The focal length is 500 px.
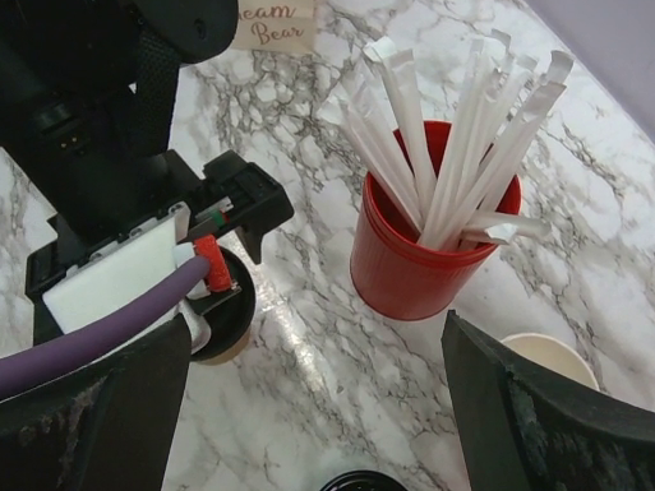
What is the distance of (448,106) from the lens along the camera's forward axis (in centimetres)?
55.9

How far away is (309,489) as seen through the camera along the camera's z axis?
0.396 metres

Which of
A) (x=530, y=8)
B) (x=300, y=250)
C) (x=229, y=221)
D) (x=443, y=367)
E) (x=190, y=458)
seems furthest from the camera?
(x=530, y=8)

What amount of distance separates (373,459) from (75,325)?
30.4 cm

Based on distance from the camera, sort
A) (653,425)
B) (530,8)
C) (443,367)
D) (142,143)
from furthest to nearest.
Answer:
(530,8) → (443,367) → (142,143) → (653,425)

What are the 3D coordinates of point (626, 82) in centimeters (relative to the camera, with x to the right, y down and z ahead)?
(33.4, -18.3, 55.8)

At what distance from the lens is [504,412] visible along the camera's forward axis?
3.75 inches

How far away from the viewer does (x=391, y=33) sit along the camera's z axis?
0.602 metres

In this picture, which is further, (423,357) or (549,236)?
(549,236)

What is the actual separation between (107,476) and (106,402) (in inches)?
0.57

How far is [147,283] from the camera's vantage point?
0.177 meters

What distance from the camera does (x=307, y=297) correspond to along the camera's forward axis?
46.4cm

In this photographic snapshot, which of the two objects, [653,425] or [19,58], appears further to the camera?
[19,58]

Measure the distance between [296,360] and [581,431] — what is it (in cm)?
38.5

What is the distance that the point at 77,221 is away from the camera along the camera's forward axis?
233 millimetres

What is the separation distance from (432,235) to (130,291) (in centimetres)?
26.2

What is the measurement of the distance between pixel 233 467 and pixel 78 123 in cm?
30.3

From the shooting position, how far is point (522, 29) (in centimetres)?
61.1

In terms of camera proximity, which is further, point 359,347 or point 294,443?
point 359,347

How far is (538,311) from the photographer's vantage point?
46.3 centimetres

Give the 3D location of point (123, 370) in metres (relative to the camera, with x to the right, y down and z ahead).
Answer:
(-0.043, 0.026, 0.104)

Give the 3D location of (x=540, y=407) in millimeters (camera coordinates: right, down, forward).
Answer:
(35, 27, 81)

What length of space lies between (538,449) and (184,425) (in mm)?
386
